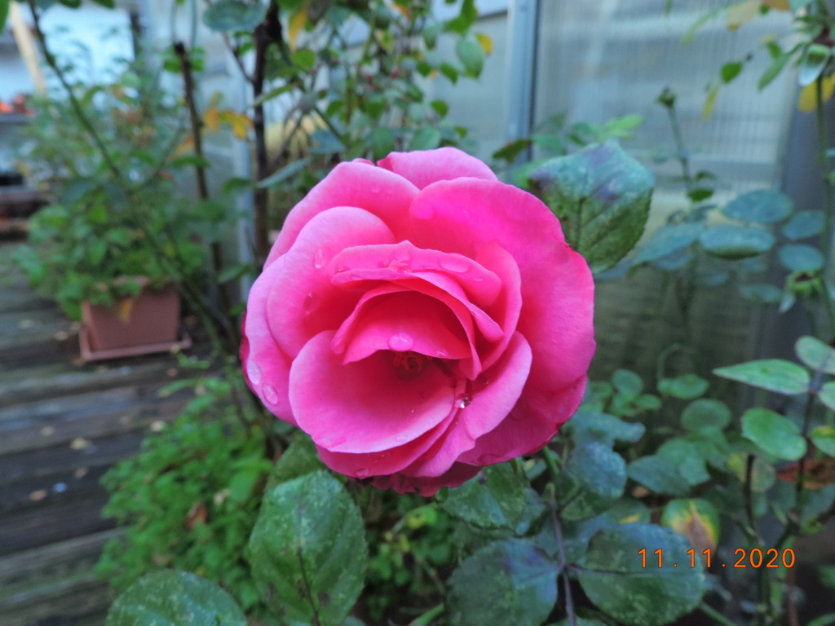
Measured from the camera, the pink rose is 0.182m away.
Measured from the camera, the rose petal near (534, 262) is 0.175m away.
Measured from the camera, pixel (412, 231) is 0.190m away.
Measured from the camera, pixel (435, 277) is 0.171m away.
